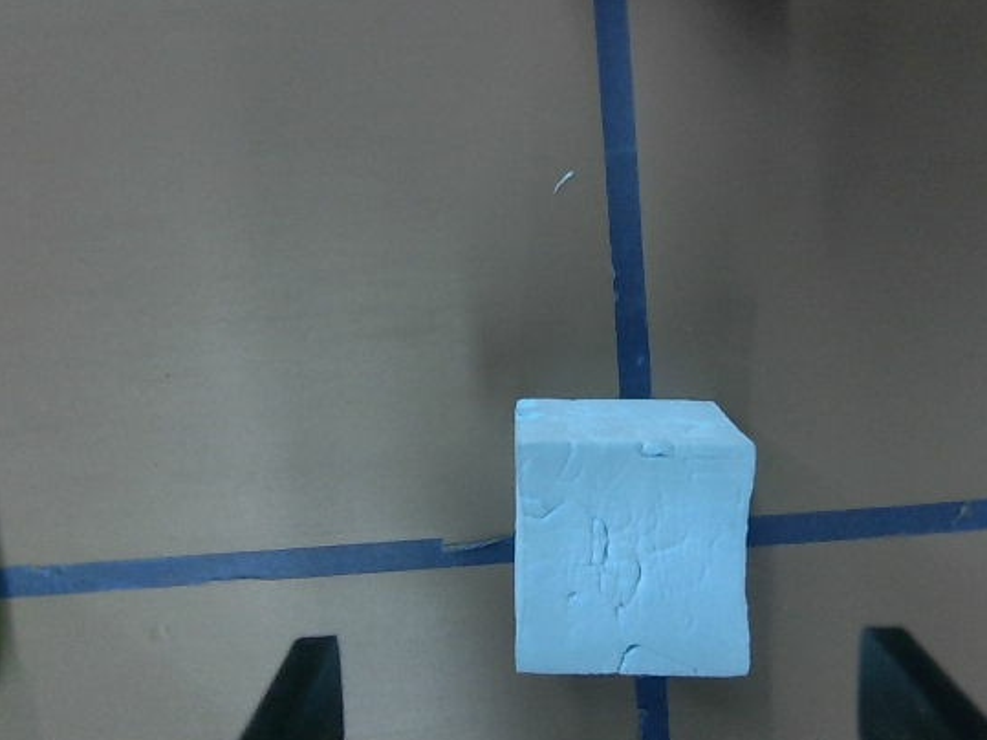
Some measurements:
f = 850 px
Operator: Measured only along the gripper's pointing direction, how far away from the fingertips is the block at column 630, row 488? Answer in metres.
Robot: 0.050 metres.
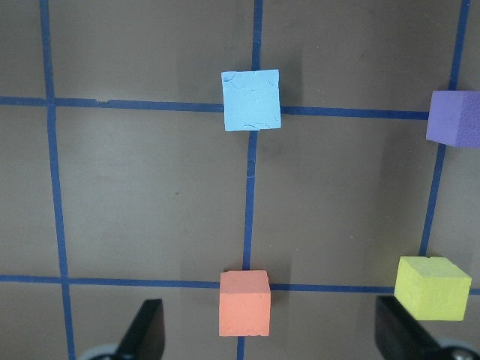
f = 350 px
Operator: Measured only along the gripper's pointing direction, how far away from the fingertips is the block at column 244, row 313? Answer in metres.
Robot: 0.245 metres.
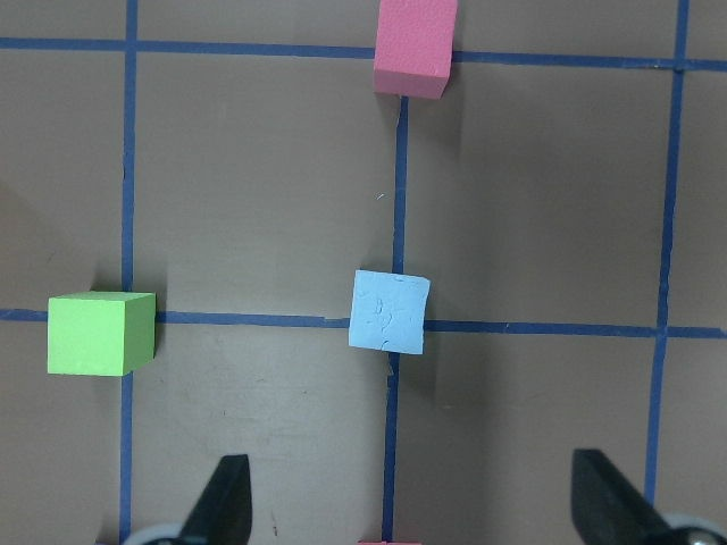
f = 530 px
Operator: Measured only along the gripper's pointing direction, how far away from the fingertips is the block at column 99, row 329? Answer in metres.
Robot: 0.251 metres.
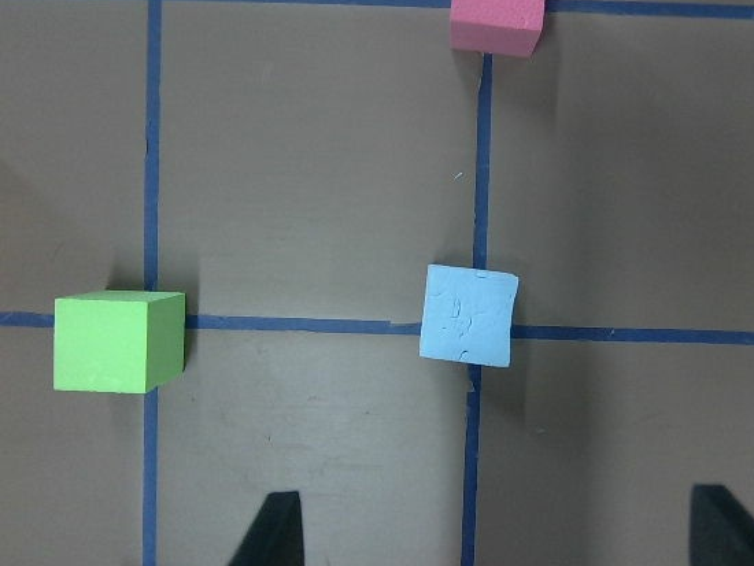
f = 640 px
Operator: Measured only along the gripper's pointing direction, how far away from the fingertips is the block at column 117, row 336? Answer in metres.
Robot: 0.247 metres.
